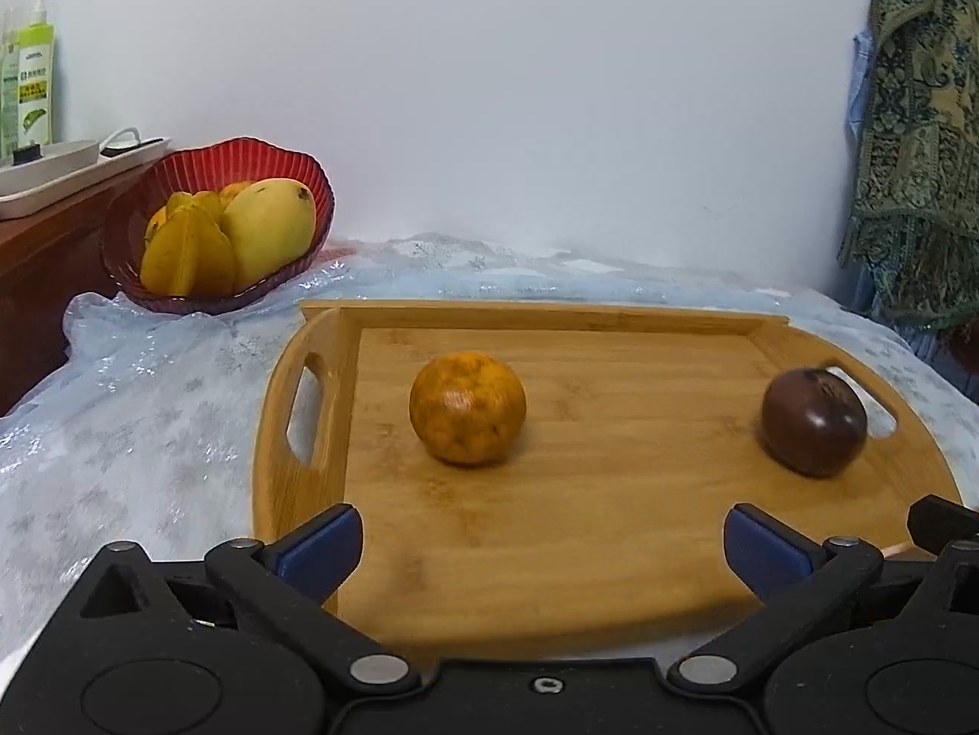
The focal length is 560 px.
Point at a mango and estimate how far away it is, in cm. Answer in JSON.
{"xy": [269, 229], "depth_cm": 37.7}
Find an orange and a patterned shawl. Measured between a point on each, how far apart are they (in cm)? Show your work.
Orange: pixel (467, 407), depth: about 23.5 cm
Patterned shawl: pixel (977, 123), depth: about 58.3 cm
Difference across the image: about 77.1 cm
Depth difference = 58.3 - 23.5 = 34.8 cm
Distance = sqrt(difference across the image^2 + depth difference^2) = sqrt(77.1^2 + 34.8^2) = 84.6 cm
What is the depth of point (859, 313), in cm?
75.6
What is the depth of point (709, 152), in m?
0.674
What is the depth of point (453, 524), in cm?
22.7
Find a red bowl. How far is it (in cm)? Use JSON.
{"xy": [249, 157], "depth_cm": 47.0}
